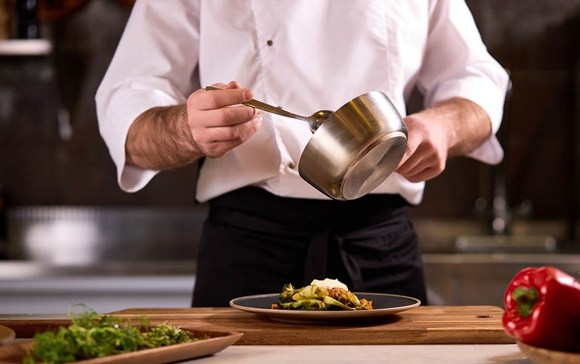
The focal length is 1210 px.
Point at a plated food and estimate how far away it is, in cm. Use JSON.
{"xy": [320, 297], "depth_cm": 170.6}
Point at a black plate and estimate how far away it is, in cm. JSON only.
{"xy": [299, 316], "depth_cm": 167.1}
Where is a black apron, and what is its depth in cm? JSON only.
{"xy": [306, 245], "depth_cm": 205.7}
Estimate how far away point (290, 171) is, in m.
2.03
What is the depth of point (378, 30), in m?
2.14
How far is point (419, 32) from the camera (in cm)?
221.4
